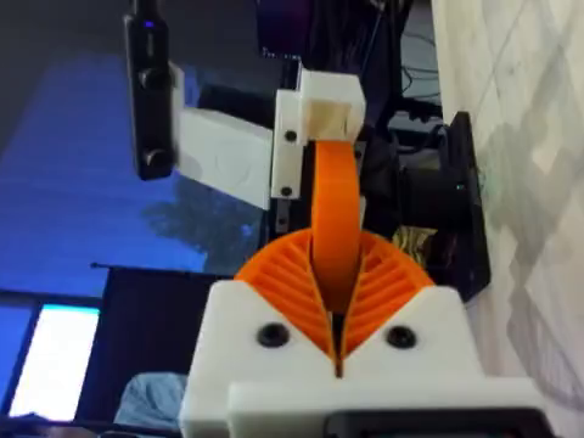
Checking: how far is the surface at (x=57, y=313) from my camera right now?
About 2.35 metres.

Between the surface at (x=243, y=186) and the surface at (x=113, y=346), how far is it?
Estimated: 1.71 metres.

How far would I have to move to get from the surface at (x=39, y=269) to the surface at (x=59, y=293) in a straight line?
I'd say 0.17 metres.

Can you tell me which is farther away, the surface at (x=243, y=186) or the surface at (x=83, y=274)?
Farther: the surface at (x=83, y=274)

